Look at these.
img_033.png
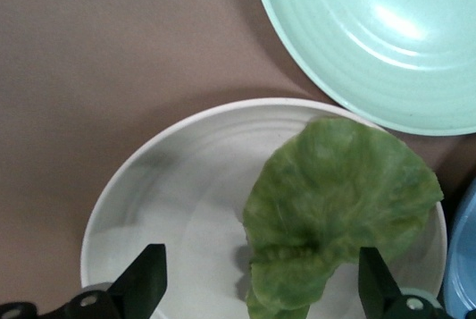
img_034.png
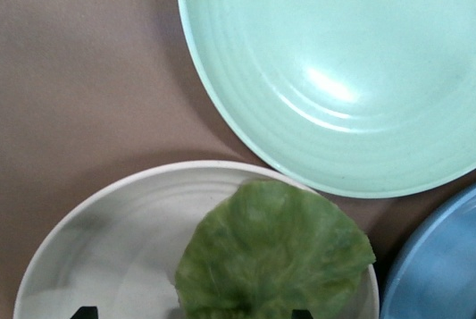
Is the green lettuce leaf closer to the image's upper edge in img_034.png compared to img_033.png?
No.
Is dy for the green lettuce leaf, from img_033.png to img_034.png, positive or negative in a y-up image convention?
Negative.
